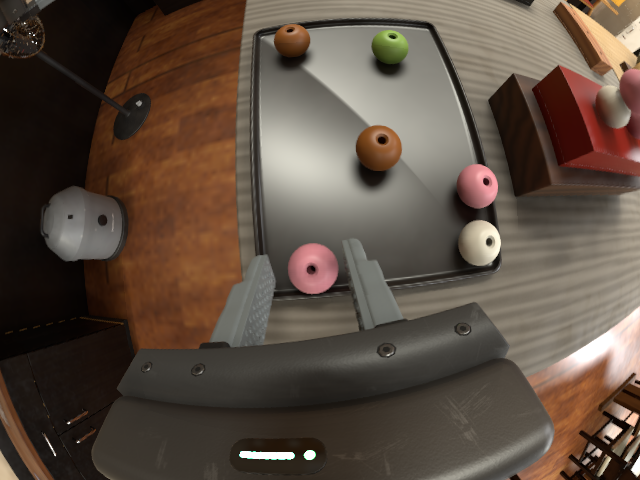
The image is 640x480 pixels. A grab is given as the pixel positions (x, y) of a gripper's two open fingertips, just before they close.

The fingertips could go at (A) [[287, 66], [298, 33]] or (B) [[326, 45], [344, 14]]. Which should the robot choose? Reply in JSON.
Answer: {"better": "A", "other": "misses"}

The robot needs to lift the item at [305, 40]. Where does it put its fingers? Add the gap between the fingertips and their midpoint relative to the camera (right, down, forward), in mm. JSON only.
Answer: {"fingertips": [[269, 47], [319, 48]], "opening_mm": 46, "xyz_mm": [-24, -175, 182]}

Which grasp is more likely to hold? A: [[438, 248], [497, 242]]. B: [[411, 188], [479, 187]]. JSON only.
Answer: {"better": "A", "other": "misses"}

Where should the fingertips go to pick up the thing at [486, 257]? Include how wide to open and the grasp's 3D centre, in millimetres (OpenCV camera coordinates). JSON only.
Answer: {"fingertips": [[426, 238], [506, 239]], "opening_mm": 75, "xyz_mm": [113, -1, 167]}

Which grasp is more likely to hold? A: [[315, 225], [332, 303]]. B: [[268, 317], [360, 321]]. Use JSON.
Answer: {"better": "A", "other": "misses"}

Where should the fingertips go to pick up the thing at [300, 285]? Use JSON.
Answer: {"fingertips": [[288, 237], [340, 295]]}

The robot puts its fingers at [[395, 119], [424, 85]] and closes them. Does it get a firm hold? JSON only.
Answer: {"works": false, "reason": "misses"}

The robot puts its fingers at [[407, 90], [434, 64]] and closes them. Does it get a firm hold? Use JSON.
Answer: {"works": false, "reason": "misses"}

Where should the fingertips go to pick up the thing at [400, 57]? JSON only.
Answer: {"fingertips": [[358, 47], [416, 64]]}

